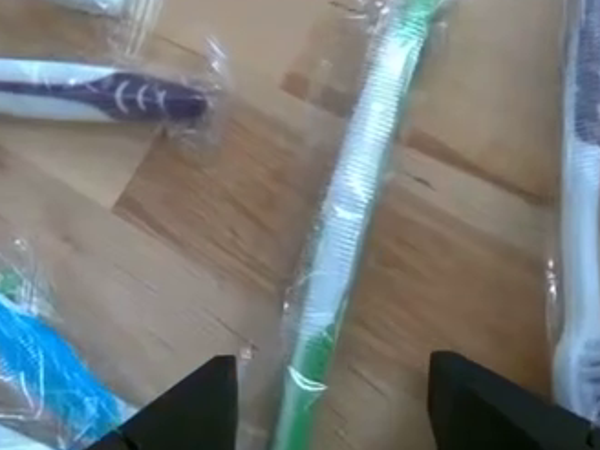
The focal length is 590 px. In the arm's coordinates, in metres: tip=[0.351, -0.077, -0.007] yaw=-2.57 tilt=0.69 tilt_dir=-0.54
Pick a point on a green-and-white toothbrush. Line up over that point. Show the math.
Green-and-white toothbrush: pixel (335, 255)
Going straight down, the gripper lands at: (355, 376)
Offset right in the image: about -0.003 m
Offset up in the image: about 0.025 m
Image right, in the arm's axes = (cos(yaw), sin(yaw)) = (cos(-2.57), sin(-2.57)) = (-0.841, -0.541)
Image up, in the arm's axes = (-sin(yaw), cos(yaw)) = (0.541, -0.841)
Move = offset right * image right + offset up * image up = -0.003 * (-0.841, -0.541) + 0.025 * (0.541, -0.841) = (0.016, -0.019) m
New position = tip + move = (0.351, -0.077) + (0.016, -0.019) = (0.367, -0.096) m
Distance to move = sqrt(0.016^2 + (-0.019)^2) = 0.025 m
Lined up before moving (within 0.02 m)? 0.025 >= 0.02, so no
